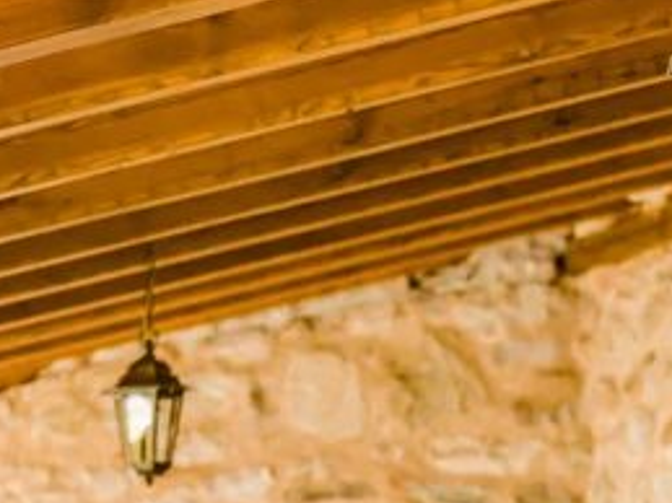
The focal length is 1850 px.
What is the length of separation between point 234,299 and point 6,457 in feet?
3.15

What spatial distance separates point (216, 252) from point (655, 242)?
4.73 ft

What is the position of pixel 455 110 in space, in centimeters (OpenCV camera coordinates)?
(25, -30, 392)

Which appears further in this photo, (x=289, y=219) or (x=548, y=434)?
(x=548, y=434)

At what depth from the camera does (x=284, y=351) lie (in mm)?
6197

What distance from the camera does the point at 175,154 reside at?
3686 mm

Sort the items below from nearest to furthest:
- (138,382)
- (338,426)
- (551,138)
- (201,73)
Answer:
(201,73) → (551,138) → (138,382) → (338,426)

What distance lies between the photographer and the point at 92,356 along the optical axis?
6179mm

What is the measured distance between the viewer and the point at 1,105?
10.4ft

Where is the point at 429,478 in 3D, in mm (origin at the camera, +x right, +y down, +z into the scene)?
(309, 753, 6127)

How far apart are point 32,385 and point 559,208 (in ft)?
6.19

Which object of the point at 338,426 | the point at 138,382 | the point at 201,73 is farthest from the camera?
the point at 338,426

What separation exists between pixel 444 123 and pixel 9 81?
106 cm

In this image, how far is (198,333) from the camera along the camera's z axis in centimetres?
620

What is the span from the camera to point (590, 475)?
613 centimetres

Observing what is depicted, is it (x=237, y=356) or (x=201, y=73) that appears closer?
(x=201, y=73)

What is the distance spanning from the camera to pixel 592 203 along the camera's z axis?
5.53m

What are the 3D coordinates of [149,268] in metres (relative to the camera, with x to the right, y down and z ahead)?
(-0.48, 0.04, 4.82)

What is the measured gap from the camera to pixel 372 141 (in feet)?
12.9

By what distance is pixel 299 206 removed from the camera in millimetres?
4689

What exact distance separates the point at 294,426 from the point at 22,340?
1.04 m

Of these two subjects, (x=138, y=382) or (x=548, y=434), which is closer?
(x=138, y=382)

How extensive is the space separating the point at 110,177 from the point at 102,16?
1.34m
